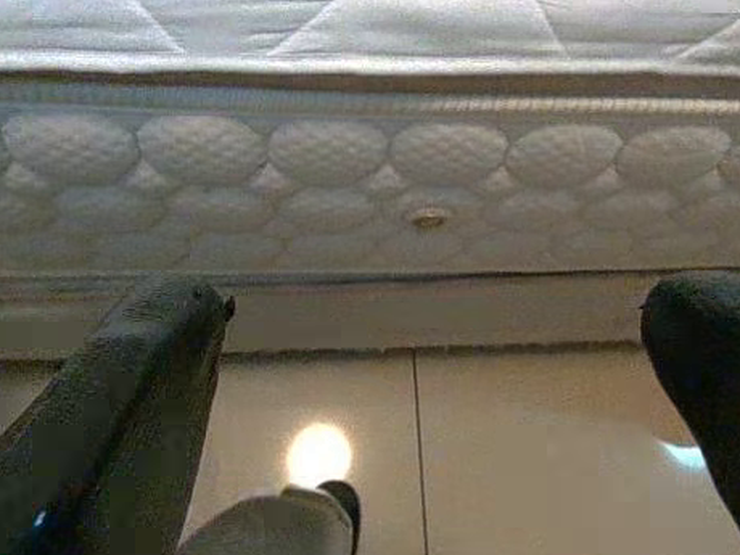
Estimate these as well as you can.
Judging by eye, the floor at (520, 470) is 27.3in from the camera.
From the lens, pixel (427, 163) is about 15.2in away.
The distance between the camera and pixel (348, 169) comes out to 15.3in.
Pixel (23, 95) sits 12.5in from the camera.
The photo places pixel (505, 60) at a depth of 12.4in.
